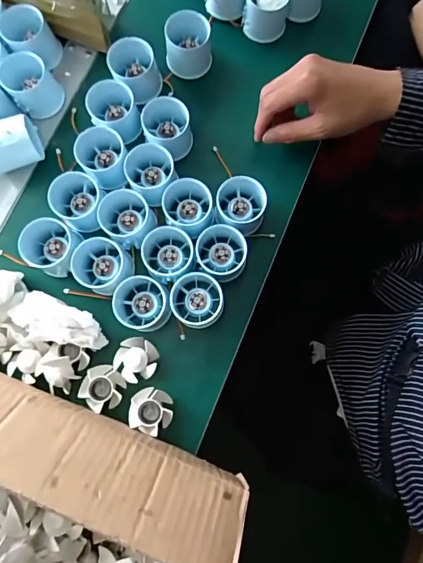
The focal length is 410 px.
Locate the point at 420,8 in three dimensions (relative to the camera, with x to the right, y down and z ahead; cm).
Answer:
(27.4, -35.8, 50.2)

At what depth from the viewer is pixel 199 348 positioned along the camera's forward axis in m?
0.449

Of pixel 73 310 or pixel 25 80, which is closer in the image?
pixel 73 310

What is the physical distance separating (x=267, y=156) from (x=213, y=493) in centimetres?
38.1

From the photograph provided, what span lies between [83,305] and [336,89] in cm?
34.3

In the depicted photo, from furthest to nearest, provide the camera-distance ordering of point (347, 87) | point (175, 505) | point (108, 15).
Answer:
point (108, 15) > point (347, 87) > point (175, 505)

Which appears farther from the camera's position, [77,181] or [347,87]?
[77,181]

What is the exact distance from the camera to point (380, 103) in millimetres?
388

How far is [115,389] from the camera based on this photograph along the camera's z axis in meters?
0.429

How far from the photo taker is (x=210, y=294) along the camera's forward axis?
1.473ft

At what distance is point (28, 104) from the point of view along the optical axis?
0.458 meters

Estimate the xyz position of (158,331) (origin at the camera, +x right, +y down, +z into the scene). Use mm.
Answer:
(-56, 52, 442)

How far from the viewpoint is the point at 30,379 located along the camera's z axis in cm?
43.2

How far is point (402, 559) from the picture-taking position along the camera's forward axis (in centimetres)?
121.1

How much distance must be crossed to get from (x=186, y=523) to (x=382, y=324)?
0.371 metres

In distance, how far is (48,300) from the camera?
1.380ft

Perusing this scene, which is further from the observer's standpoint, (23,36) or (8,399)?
(23,36)

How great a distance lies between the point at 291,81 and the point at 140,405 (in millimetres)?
358

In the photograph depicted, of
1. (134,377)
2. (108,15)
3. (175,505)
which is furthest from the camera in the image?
(108,15)

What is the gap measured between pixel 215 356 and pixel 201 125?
280mm

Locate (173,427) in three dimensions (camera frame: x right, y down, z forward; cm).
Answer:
(-3.8, 15.0, 43.5)

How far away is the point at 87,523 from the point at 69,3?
495mm

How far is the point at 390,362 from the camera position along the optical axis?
0.528 meters
